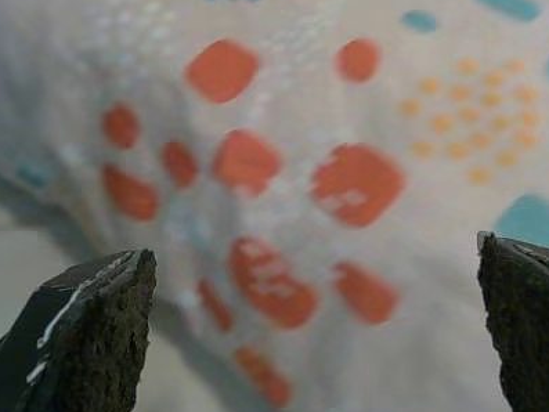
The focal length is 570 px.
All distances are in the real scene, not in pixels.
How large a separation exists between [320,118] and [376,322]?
8.7cm

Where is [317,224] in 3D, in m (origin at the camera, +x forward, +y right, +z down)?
(0.225, 0.017, 0.008)

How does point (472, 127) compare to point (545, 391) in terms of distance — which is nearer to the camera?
point (545, 391)

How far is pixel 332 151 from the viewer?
233 mm

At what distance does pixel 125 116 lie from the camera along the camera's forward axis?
0.263 metres

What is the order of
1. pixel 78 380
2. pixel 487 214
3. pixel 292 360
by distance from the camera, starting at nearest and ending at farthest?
1. pixel 78 380
2. pixel 487 214
3. pixel 292 360

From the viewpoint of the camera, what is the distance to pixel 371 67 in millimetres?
239

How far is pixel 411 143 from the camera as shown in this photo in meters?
0.225

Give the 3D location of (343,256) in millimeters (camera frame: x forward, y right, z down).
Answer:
(223, 27, 20)

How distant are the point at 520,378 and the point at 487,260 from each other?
0.025m

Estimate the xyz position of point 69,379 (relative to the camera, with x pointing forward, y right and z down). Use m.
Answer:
(0.070, -0.026, 0.022)

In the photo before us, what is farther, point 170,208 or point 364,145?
point 170,208

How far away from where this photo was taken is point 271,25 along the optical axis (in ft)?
0.851

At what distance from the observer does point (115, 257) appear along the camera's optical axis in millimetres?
101

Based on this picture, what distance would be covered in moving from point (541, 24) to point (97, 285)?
0.756 feet

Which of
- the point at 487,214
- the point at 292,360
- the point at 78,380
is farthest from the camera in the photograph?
the point at 292,360

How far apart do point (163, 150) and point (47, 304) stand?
18.5 centimetres

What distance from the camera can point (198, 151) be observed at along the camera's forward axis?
24.6cm

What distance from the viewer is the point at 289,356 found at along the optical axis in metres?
0.248

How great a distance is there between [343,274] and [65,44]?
0.170 meters

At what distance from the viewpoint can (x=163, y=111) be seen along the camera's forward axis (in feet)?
0.820

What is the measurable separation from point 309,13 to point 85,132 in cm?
12.4

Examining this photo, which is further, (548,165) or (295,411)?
(295,411)
